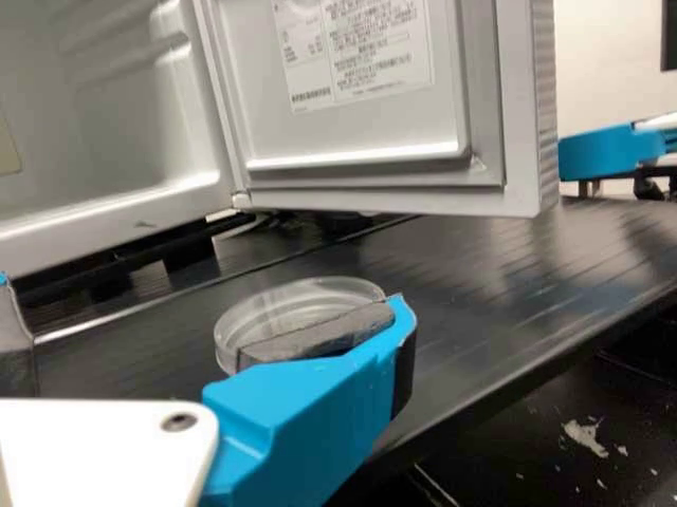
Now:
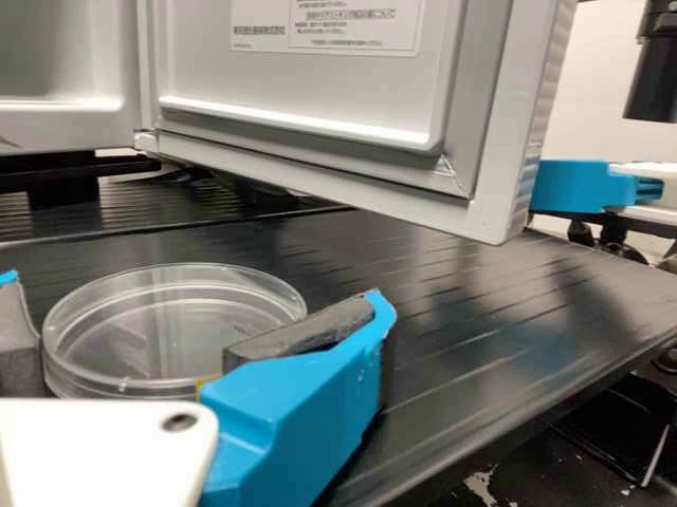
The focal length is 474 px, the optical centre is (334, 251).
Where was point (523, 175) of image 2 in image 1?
[542, 155]
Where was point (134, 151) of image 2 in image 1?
[234, 210]
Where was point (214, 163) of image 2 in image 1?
[297, 205]
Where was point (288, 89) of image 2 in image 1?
[342, 133]
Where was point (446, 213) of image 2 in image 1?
[486, 201]
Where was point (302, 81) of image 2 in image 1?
[351, 125]
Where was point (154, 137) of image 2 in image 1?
[247, 195]
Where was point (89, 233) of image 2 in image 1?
[213, 281]
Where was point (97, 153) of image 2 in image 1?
[208, 219]
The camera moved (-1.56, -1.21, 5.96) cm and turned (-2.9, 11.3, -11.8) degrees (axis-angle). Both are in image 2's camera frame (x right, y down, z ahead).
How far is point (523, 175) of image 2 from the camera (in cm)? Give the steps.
Same point in image 1: (542, 155)
Lens distortion: small
Without the rotation = (542, 155) rotated by (2.9, -11.3, 11.8) degrees = (456, 170)
Shift in x = 456 - 523 = -67 px
Pixels from centre = 456 - 334 = 122 px
Depth = (focal length · move right - pixels from centre · move ahead) / shift = (474 · (-1.56) - 122 · 5.96) / (-67) = (-739.44 - 727.12) / (-67) = -1466.56 / (-67) = 21.9 cm
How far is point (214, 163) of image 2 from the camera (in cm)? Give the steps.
Same point in image 1: (297, 205)
Lens distortion: small
Without the rotation = (297, 205) rotated by (2.9, -11.3, 11.8) degrees = (214, 162)
Shift in y = 162 - 163 = -1 px, too small to triangulate
Depth by eye ≈ 36.4 cm
